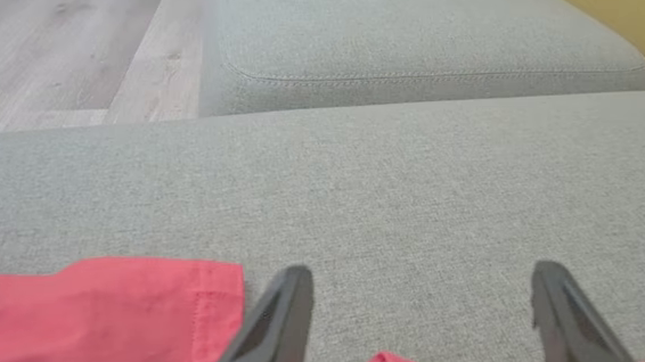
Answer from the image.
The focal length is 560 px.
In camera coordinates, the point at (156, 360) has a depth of twenty-one centimetres.
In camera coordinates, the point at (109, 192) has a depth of thirty-four centimetres.
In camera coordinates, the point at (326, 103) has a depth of sixty centimetres.
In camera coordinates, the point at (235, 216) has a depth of thirty-one centimetres.
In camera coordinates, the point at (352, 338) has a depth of twenty-three centimetres.
